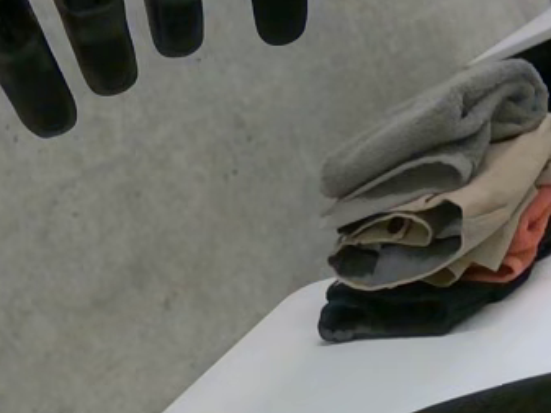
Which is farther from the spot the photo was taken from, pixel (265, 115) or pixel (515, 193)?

pixel (265, 115)

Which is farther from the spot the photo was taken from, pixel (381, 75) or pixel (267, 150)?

pixel (381, 75)

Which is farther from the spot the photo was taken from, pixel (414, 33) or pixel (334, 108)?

pixel (414, 33)

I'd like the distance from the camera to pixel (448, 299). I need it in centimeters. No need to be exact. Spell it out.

fifty-nine centimetres

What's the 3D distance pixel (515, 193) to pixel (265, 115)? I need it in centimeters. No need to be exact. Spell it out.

fifty-nine centimetres

